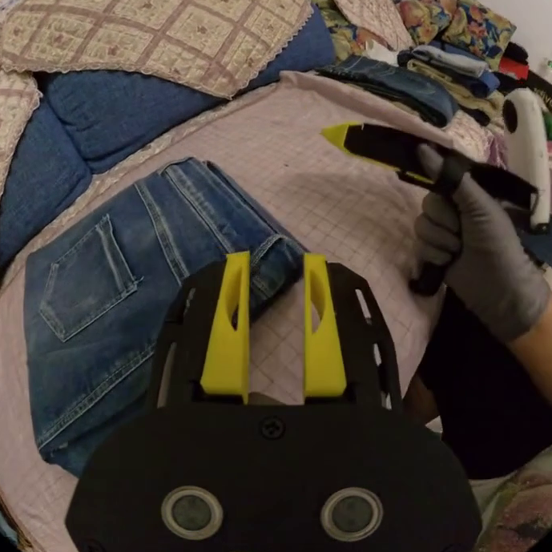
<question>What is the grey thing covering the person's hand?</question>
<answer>A glove</answer>
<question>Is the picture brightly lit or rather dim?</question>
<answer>Rather dim, with soft indoor light</answer>
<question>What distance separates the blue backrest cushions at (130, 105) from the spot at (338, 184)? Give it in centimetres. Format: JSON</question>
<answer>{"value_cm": 58}</answer>
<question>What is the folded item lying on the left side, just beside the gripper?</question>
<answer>A pair of jeans</answer>
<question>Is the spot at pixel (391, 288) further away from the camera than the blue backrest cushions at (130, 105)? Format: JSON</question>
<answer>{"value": false}</answer>
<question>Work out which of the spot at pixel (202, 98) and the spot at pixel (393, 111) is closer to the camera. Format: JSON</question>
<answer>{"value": "spot at pixel (393, 111)"}</answer>
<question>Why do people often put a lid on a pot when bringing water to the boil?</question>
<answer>A lid traps heat and steam, so the water boils faster.</answer>
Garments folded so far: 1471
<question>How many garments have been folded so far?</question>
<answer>So far, 1471 garments have been folded.</answer>
